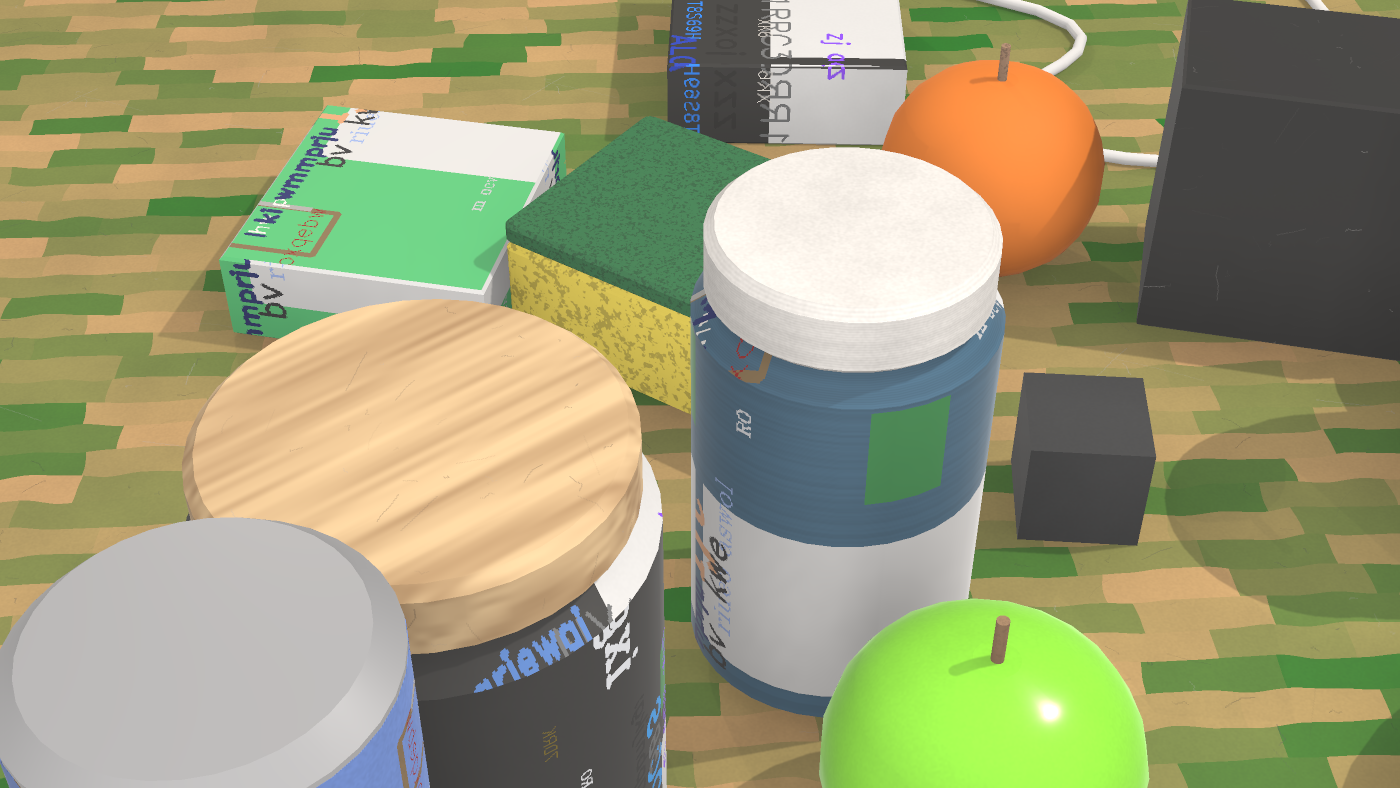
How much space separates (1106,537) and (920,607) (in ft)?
0.265

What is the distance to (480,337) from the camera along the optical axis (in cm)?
31.9

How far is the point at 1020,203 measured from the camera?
0.486 meters

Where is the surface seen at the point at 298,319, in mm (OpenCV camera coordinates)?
(-106, -20, 493)

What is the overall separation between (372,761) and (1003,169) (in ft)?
0.974

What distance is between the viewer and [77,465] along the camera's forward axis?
46.1 centimetres

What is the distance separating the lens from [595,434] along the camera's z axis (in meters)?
0.300

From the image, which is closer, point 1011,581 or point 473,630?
point 473,630

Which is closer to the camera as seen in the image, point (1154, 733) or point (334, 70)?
point (1154, 733)

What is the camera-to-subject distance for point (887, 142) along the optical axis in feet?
1.669

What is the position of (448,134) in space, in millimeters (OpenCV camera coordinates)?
(-72, -74, 531)

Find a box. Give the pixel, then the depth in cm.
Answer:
(786, 70), 55.7 cm

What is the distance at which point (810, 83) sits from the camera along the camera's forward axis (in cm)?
56.0

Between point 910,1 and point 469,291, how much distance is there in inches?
9.52

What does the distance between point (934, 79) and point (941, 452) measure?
0.182 meters

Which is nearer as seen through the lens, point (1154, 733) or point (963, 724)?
point (963, 724)

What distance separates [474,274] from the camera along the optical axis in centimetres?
48.0

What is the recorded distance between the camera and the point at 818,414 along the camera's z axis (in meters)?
0.339
